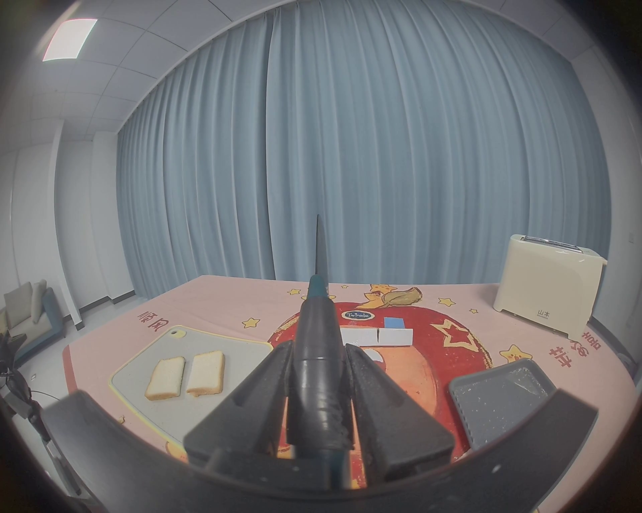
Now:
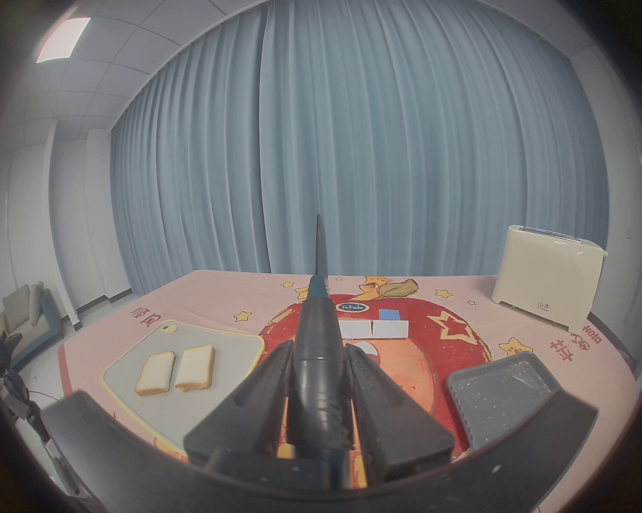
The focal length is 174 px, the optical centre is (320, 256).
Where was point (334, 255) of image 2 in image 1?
[339, 263]
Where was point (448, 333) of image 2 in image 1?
[451, 340]
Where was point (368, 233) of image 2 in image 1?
[372, 241]
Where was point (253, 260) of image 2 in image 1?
[258, 266]
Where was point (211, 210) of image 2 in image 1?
[217, 216]
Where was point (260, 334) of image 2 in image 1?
[269, 340]
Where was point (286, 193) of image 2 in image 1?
[291, 201]
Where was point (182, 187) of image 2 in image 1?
[188, 192]
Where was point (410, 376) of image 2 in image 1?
[414, 381]
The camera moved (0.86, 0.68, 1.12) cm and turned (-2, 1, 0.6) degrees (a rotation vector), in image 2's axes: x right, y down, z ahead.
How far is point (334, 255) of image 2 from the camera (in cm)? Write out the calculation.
Same point in image 1: (339, 263)
Lens distortion: small
Without the rotation = (339, 263) rotated by (2, -1, -0.6) degrees = (336, 257)
Disparity in x = 336 − 334 = 2 px, too small to triangulate
Estimated depth ≈ 98.3 cm
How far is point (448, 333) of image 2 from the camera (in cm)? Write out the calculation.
Same point in image 1: (451, 340)
Lens distortion: too large to triangulate
Estimated depth ≈ 22.5 cm
